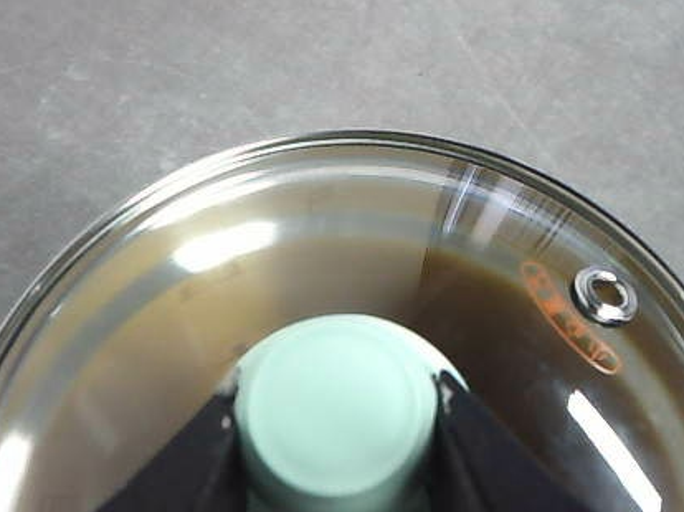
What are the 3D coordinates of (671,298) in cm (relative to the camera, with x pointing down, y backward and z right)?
(0.9, -16.8, 7.3)

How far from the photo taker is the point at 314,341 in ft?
0.367

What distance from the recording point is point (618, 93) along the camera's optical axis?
383 mm

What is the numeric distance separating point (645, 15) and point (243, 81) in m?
0.223

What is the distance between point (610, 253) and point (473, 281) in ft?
0.104

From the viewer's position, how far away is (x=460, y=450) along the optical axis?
0.096 m

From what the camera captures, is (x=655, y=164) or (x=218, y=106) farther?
(x=218, y=106)

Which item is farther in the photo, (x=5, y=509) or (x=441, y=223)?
(x=441, y=223)

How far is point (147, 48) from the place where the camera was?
0.408 metres

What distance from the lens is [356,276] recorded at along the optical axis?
0.179 metres

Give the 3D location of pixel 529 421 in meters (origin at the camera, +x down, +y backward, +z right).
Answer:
(0.035, -0.160, 0.039)

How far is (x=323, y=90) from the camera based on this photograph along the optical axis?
39.0cm

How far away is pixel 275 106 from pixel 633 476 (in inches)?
10.93

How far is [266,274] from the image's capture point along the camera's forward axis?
17.8cm

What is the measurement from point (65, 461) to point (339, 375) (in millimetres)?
79

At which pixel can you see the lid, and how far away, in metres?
[524, 321], 0.170 metres

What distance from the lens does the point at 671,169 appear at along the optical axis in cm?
35.8

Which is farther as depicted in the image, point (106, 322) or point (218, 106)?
point (218, 106)
